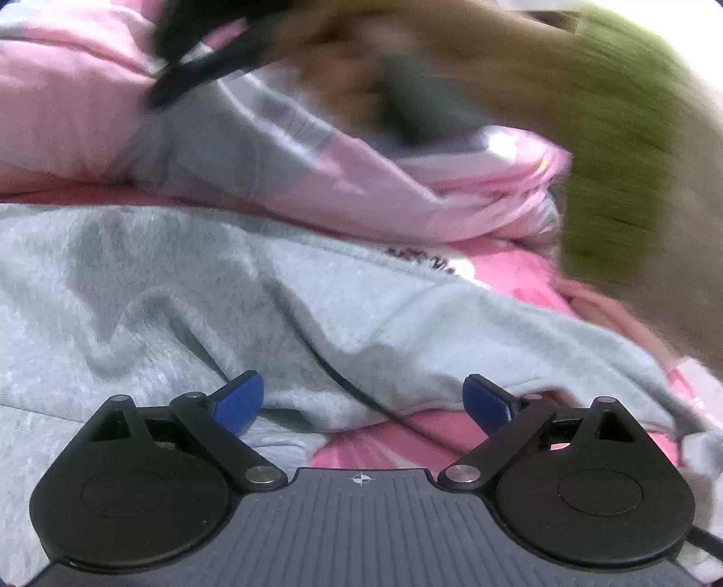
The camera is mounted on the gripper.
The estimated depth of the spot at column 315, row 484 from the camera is sixty-one millimetres.
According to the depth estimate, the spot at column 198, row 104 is two hundred six millimetres from the camera.
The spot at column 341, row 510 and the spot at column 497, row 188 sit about four hundred seventy-four millimetres from each other.
